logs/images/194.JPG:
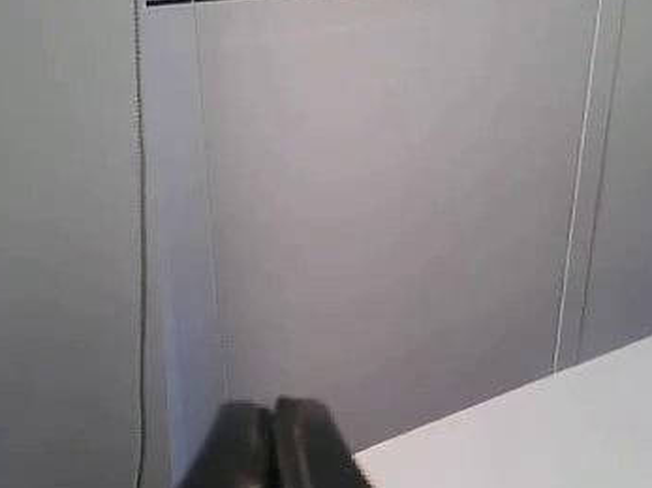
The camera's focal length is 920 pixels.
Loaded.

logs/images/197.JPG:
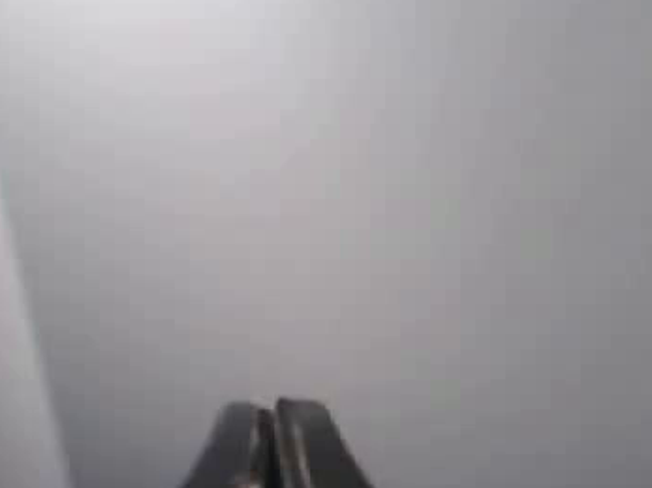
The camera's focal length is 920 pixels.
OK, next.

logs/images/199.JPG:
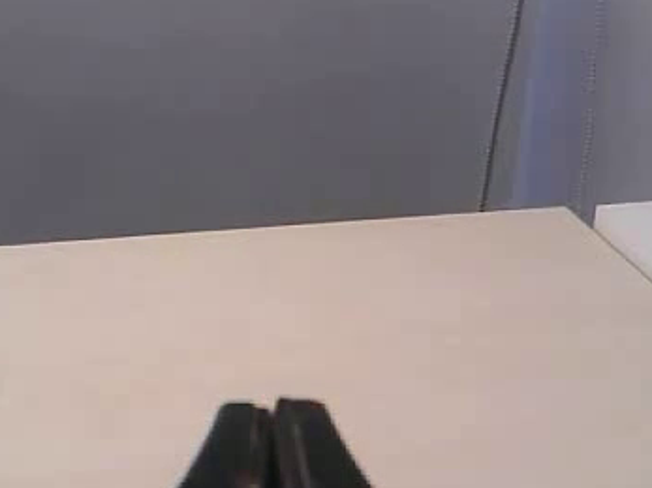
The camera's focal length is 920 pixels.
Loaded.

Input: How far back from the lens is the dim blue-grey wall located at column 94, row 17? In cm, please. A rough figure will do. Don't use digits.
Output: eighty-nine centimetres
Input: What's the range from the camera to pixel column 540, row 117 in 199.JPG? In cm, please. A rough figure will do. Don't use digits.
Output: one hundred eight centimetres
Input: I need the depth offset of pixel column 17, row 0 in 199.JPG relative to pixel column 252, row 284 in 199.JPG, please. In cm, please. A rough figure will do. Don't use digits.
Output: twenty-one centimetres
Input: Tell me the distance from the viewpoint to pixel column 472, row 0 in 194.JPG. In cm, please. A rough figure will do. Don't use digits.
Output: one hundred twenty-five centimetres
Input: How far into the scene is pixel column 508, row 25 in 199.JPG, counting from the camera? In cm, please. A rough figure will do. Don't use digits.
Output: one hundred two centimetres
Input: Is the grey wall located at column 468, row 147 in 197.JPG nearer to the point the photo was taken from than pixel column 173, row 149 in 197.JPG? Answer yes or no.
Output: yes
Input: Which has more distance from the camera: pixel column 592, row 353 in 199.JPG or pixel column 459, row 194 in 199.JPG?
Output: pixel column 459, row 194 in 199.JPG
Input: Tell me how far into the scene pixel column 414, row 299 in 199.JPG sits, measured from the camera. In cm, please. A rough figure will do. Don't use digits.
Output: sixty-four centimetres
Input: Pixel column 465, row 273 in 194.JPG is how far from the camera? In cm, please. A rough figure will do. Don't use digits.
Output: one hundred forty-four centimetres
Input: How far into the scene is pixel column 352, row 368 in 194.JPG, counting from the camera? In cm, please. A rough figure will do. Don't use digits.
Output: one hundred thirty-six centimetres
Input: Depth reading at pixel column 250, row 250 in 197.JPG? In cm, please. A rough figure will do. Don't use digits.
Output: one hundred centimetres
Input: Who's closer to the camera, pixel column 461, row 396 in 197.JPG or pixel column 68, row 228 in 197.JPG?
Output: pixel column 461, row 396 in 197.JPG
